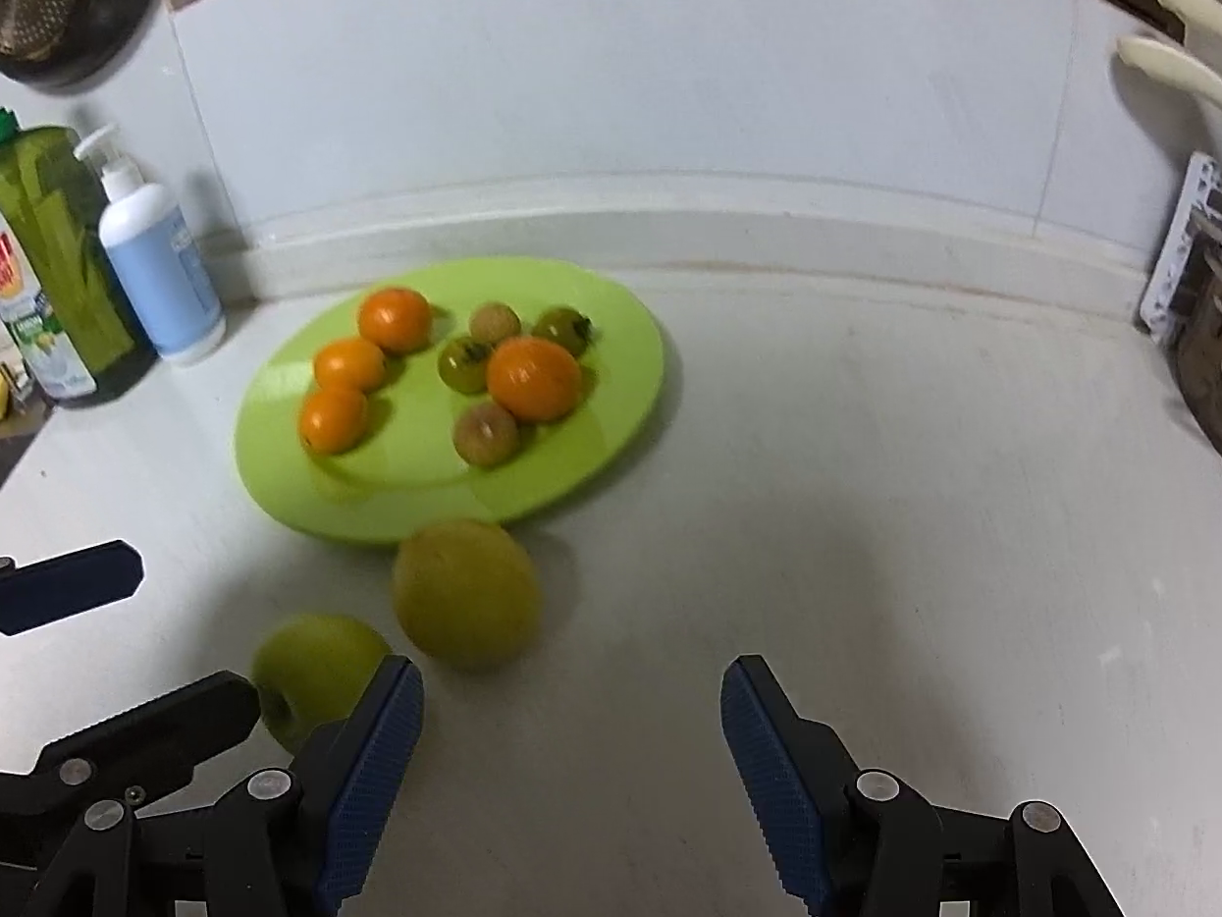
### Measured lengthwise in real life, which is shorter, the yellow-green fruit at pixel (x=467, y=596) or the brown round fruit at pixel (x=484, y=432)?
The brown round fruit.

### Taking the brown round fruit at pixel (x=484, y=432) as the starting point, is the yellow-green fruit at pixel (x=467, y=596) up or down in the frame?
Down.

